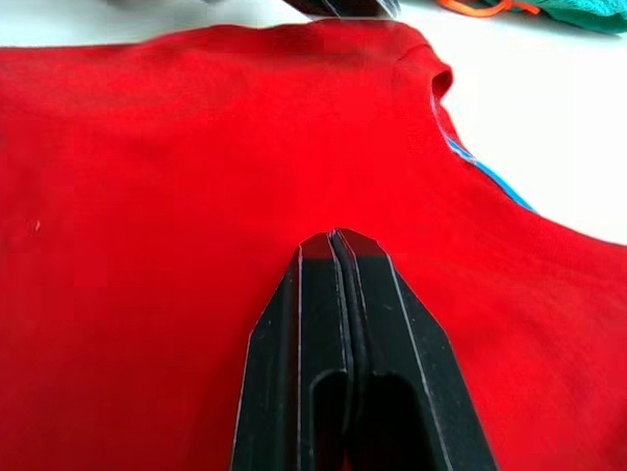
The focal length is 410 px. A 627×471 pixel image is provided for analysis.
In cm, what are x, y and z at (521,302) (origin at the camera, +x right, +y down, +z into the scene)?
(5.1, 1.7, 10.1)

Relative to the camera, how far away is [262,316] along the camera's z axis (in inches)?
2.63

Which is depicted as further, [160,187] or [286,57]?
[286,57]

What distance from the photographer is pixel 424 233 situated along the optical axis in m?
0.114

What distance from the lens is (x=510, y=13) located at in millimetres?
323

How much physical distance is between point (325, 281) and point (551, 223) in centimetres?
9.2

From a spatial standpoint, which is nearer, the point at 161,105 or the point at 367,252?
the point at 367,252

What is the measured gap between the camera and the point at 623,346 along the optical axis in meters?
0.095

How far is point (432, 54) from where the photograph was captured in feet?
0.573

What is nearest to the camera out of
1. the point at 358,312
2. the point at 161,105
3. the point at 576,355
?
the point at 358,312

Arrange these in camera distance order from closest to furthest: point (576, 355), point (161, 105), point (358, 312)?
point (358, 312), point (576, 355), point (161, 105)

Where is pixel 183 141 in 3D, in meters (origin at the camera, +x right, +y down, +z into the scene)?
(-0.038, -0.028, 0.120)

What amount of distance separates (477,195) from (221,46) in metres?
0.111

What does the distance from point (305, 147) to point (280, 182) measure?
0.016 meters

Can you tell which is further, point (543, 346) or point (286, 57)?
point (286, 57)

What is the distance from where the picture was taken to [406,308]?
6.5 centimetres

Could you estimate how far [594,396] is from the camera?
3.41 inches

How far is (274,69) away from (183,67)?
0.032 metres

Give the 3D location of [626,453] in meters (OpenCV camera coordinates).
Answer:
(0.062, 0.043, 0.081)

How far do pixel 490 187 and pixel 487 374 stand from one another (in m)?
0.066

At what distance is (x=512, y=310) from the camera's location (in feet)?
0.323

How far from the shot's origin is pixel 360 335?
0.061 meters
